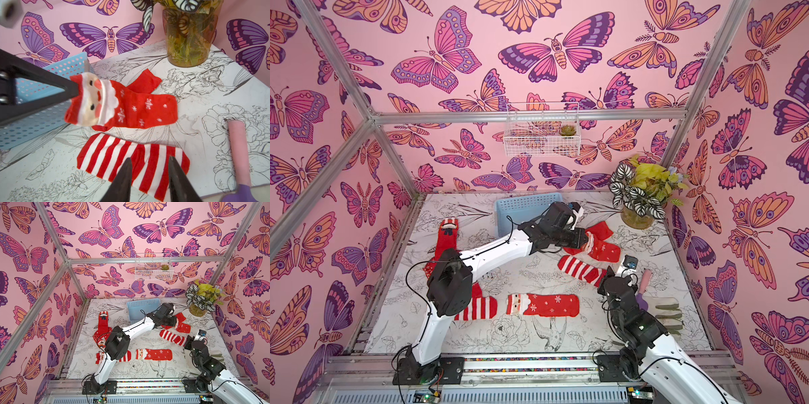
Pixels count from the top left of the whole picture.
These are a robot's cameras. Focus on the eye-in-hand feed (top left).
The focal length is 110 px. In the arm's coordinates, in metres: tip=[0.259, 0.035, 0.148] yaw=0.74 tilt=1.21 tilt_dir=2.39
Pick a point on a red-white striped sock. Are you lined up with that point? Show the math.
Red-white striped sock: pixel (113, 154)
Going straight down, the gripper lands at: (166, 185)
Offset right in the picture ≈ -0.109 m
Offset up in the picture ≈ 0.055 m
Picture right, in the arm's axes = (cos(yaw), sin(yaw)) = (cos(0.74), sin(0.74)) = (0.738, 0.674)
Picture up, in the arm's axes = (-sin(yaw), cos(yaw)) = (-0.674, 0.738)
Move = offset right × picture right + offset up × picture up = -0.109 × (0.738, 0.674) + 0.055 × (-0.674, 0.738) = (-0.118, -0.033) m
Target = tip + move = (0.259, 0.035) + (-0.118, -0.033) = (0.141, 0.002) m
Length of the move = √((-0.118)² + (-0.033)²) = 0.123 m
Lined up (within 0.02 m)? 0.123 ≥ 0.02, so no
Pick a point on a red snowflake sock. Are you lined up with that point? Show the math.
Red snowflake sock: pixel (140, 108)
Going straight down, the gripper lands at: (166, 185)
Offset right in the picture ≈ -0.049 m
Offset up in the picture ≈ 0.142 m
Picture right, in the arm's axes = (cos(yaw), sin(yaw)) = (cos(0.74), sin(0.74)) = (0.738, 0.674)
Picture up, in the arm's axes = (-sin(yaw), cos(yaw)) = (-0.674, 0.738)
Move = offset right × picture right + offset up × picture up = -0.049 × (0.738, 0.674) + 0.142 × (-0.674, 0.738) = (-0.132, 0.072) m
Target = tip + move = (0.259, 0.035) + (-0.132, 0.072) = (0.127, 0.107) m
Length of the move = √((-0.132)² + 0.072²) = 0.150 m
Lined up (within 0.02 m)? 0.150 ≥ 0.02, so no
